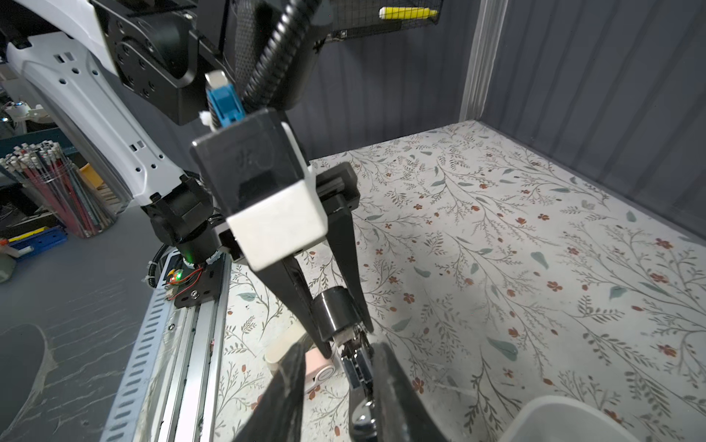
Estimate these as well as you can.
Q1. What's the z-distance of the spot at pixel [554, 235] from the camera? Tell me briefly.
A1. The spot at pixel [554, 235] sits about 408 millimetres away.

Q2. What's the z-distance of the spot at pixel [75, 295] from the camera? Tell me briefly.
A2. The spot at pixel [75, 295] sits about 443 millimetres away.

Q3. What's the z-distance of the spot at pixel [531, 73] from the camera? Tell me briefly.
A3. The spot at pixel [531, 73] sits about 593 millimetres away.

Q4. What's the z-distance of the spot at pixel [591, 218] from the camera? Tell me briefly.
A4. The spot at pixel [591, 218] sits about 423 millimetres away.

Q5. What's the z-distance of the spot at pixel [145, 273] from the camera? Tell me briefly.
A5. The spot at pixel [145, 273] sits about 464 millimetres away.

